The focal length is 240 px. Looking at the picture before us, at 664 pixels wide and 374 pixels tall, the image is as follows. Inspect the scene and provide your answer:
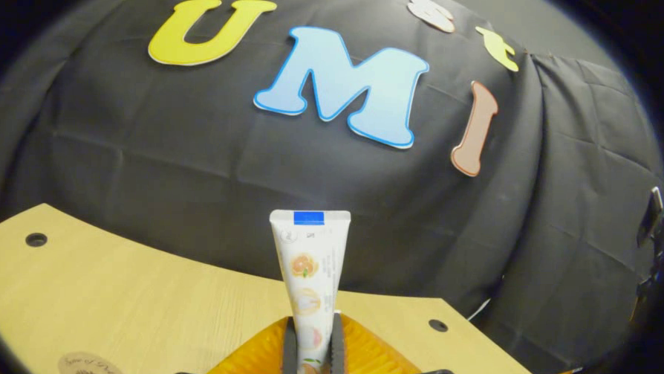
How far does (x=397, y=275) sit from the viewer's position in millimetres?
645

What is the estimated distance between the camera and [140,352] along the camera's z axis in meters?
0.146

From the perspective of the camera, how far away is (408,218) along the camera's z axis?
0.635 meters

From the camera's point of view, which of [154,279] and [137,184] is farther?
[137,184]

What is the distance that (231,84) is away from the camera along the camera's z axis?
52.7cm

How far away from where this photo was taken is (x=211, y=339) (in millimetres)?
239

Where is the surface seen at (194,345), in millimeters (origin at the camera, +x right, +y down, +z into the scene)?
(-183, 238, 212)

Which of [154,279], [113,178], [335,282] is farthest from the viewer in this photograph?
[113,178]

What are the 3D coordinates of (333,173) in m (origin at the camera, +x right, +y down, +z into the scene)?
(0.003, -0.038, 0.581)

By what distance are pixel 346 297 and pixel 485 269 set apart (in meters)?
0.615

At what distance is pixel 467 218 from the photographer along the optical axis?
68.4cm

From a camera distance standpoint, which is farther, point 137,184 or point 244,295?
point 137,184

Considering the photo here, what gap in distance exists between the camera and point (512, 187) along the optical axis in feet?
2.367

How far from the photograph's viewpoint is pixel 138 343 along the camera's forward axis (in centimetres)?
15.9

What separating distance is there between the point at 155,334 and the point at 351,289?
1.727 feet

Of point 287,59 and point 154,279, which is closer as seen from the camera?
point 154,279

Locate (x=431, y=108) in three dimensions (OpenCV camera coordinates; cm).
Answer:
(29.2, -26.4, 62.1)

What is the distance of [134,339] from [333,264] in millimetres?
317

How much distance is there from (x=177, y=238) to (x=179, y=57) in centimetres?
57.9

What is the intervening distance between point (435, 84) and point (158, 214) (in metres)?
0.882

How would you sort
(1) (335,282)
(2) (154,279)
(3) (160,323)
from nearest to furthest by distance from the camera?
(1) (335,282), (3) (160,323), (2) (154,279)

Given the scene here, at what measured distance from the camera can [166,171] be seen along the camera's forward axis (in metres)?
0.491

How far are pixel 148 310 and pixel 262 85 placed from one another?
0.605 meters
